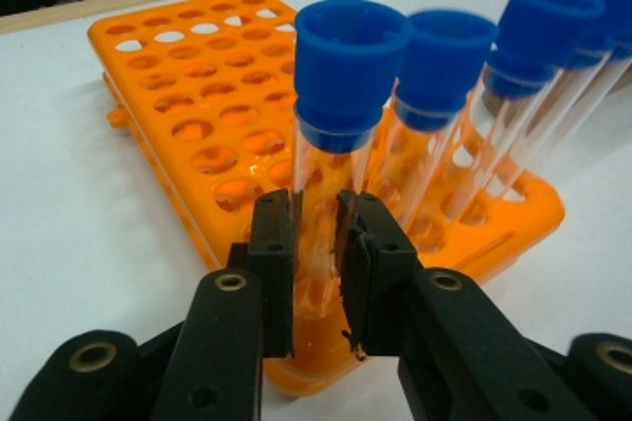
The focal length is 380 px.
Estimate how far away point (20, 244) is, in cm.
18.3
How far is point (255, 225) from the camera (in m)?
0.088
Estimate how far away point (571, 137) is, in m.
0.241
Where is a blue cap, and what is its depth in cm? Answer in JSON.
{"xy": [351, 32], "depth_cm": 5.9}
